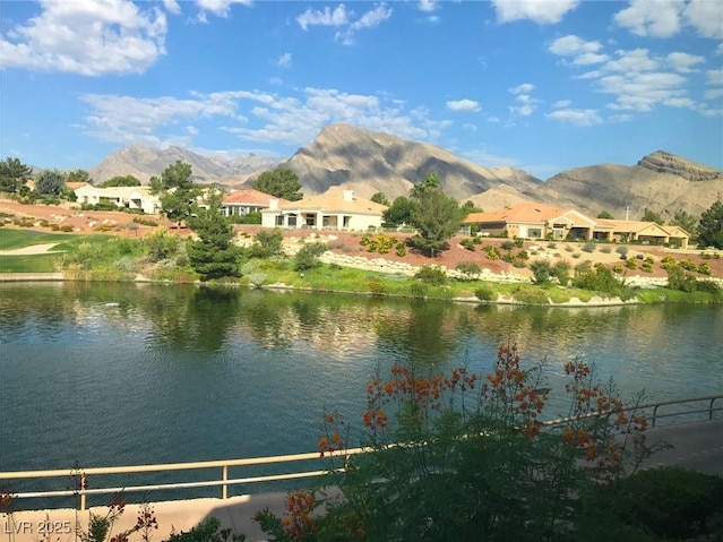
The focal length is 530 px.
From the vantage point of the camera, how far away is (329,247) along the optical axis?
212 feet

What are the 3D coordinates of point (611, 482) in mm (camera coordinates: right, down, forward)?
(3273, 2771, 7003)

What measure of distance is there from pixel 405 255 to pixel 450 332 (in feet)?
90.5

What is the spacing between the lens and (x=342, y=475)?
21.6 ft

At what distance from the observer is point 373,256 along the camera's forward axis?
206ft

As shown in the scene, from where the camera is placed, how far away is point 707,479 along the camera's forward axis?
26.4ft

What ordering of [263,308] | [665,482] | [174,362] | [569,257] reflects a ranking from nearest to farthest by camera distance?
[665,482] < [174,362] < [263,308] < [569,257]

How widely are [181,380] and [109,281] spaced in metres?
37.5

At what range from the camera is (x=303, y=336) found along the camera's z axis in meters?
33.1

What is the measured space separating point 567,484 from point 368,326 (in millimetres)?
31474

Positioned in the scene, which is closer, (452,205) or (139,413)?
(139,413)

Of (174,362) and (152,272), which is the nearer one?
(174,362)

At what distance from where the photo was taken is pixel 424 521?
5211 millimetres

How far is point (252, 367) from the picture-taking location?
25666 mm

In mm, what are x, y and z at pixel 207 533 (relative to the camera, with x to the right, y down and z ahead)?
(-1981, 3380, 6880)

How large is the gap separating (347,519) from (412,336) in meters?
28.2

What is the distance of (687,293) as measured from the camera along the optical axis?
58600 millimetres

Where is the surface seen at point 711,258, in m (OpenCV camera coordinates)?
(45.11, -1.60, 69.05)

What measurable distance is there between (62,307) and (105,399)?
23034mm

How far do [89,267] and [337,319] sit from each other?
108 ft

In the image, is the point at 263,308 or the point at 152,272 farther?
the point at 152,272

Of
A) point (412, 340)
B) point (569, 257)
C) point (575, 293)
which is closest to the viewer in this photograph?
point (412, 340)

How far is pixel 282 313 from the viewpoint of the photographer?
134 ft
